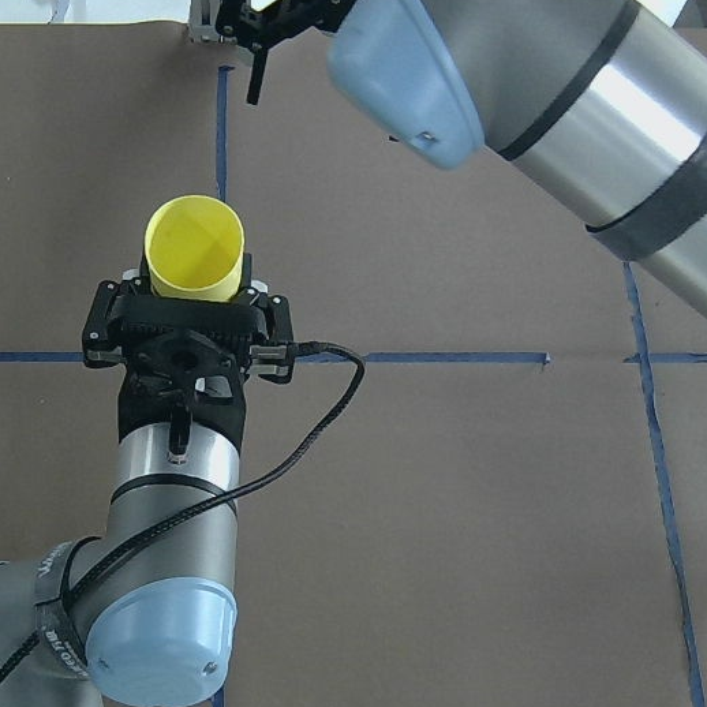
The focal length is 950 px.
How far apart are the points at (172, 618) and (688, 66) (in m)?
0.330
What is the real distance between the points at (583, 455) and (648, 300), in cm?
18.2
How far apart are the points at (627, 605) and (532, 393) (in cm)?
20.9
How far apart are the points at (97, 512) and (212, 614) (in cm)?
36.7
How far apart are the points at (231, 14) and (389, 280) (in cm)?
42.3
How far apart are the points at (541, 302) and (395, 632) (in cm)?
36.0
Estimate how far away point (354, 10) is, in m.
0.376
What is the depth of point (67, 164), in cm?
97.6
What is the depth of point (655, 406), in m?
0.887
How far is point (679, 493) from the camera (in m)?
0.854
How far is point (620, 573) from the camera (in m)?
0.826
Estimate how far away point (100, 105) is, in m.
0.998
